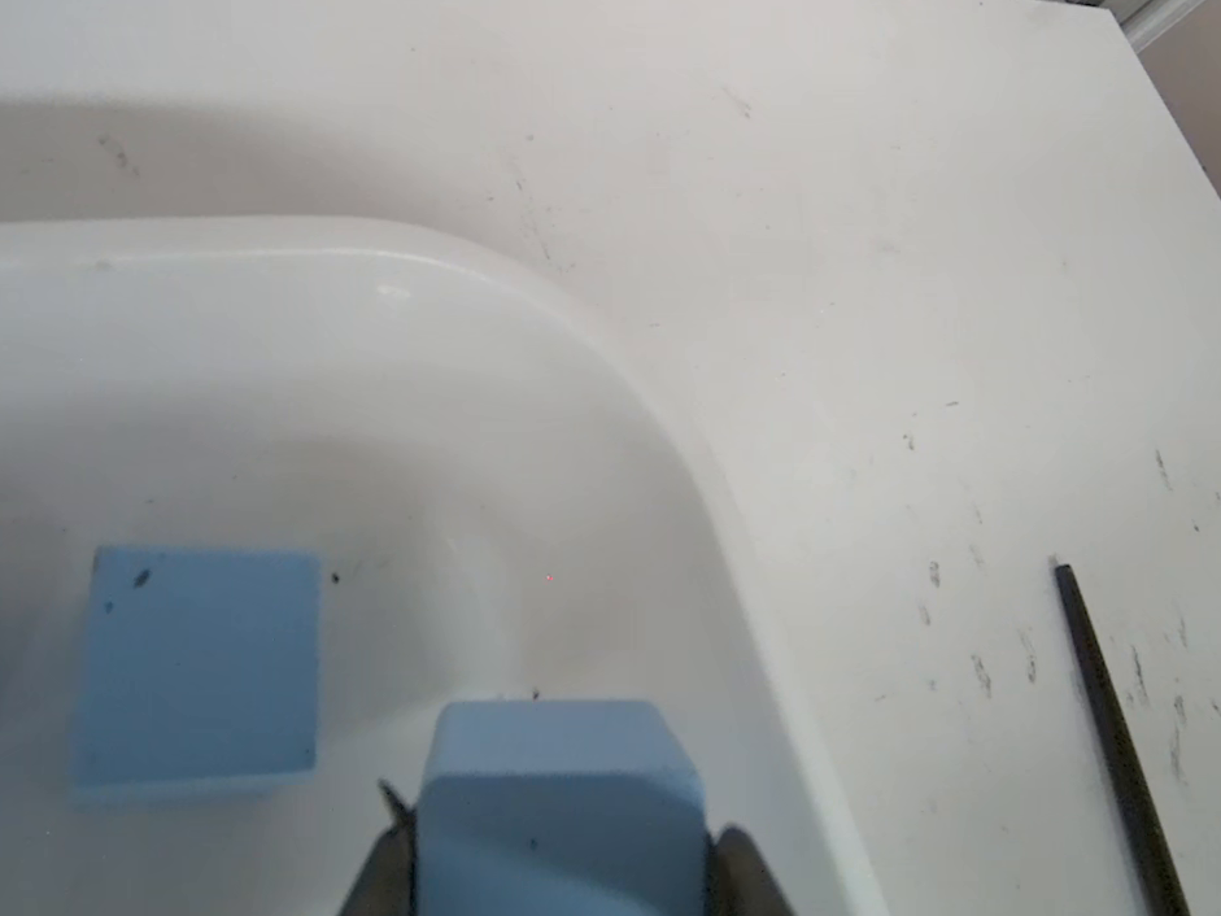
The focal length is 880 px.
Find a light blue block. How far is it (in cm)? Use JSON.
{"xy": [558, 808], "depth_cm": 8.8}
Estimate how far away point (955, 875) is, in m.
0.19
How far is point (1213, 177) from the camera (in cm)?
42.8
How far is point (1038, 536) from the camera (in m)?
0.24
